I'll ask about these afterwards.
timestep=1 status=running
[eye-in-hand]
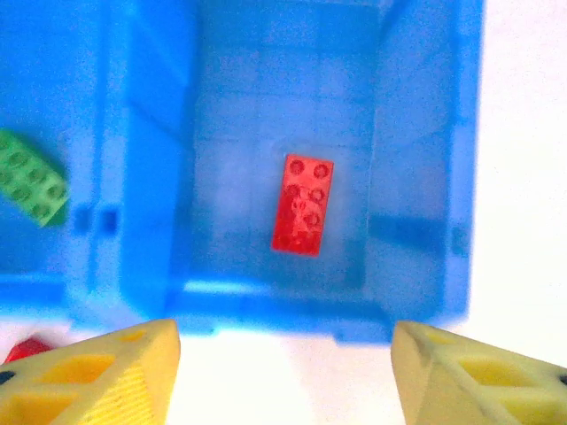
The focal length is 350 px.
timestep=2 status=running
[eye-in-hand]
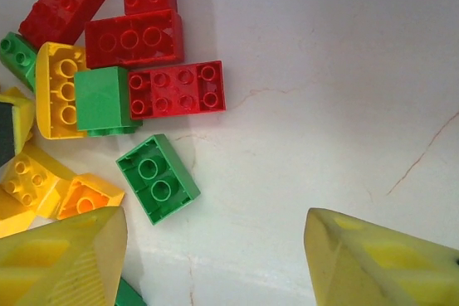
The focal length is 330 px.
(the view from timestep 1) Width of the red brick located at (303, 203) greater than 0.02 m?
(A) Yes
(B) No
(A)
